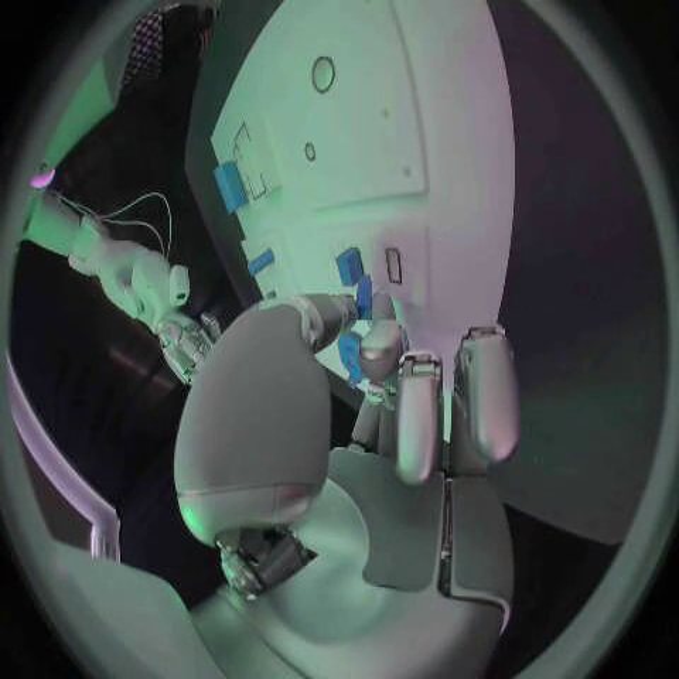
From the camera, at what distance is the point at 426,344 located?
16.2cm

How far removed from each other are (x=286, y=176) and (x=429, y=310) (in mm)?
167

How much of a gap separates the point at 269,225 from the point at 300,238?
6.6cm

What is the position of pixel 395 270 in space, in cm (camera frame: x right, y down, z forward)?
(4.0, -4.2, 13.9)

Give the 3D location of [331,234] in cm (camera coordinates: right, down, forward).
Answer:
(-1.0, -7.7, 16.4)

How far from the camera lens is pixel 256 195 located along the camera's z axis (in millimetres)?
180

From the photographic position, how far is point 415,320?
158 millimetres

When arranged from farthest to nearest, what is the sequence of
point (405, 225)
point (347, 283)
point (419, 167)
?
1. point (347, 283)
2. point (405, 225)
3. point (419, 167)

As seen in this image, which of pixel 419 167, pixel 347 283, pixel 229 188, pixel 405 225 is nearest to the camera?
pixel 419 167

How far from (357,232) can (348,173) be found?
0.127 feet

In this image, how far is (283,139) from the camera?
13.3cm

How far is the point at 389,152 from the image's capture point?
9.2 cm

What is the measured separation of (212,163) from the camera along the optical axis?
24.8 cm

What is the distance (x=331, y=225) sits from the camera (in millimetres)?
159

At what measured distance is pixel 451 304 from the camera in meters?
0.124

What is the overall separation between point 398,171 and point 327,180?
61 millimetres

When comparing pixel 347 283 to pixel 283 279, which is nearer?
pixel 347 283

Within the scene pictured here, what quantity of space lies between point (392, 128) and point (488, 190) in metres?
0.060

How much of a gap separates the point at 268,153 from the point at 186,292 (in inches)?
9.36

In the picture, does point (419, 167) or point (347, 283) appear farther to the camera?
point (347, 283)

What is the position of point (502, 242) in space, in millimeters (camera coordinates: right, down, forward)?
(90, -44, 80)

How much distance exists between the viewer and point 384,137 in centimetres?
8.8

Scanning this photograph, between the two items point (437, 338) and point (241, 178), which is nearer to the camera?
point (437, 338)
